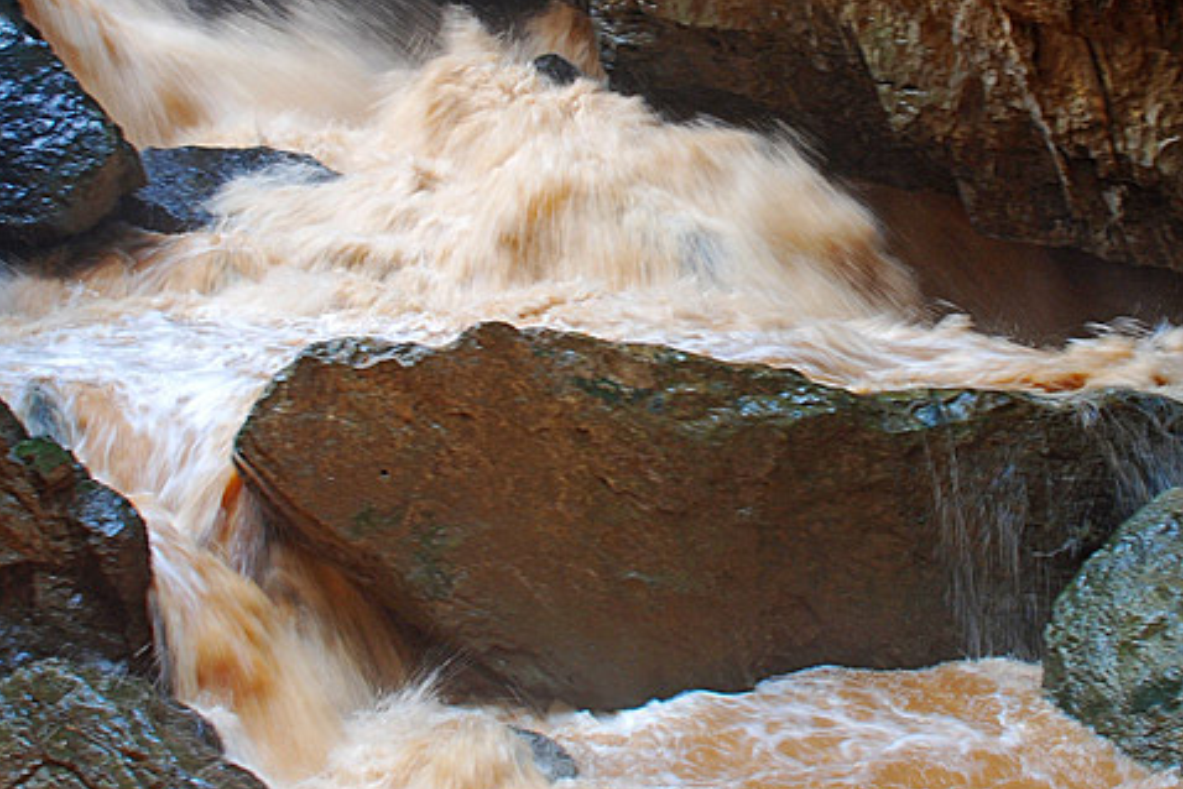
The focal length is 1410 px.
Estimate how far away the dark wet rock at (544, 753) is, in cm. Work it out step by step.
Endpoints: (516, 725), (564, 781)
True size ≈ 20.9 cm
Size in pixels = √((564 − 516)² + (781 − 725)²) = 74 px
Distance from the camera = focal length × true size / size in pixels = 1410 × 20.9 / 74 = 398.2 cm
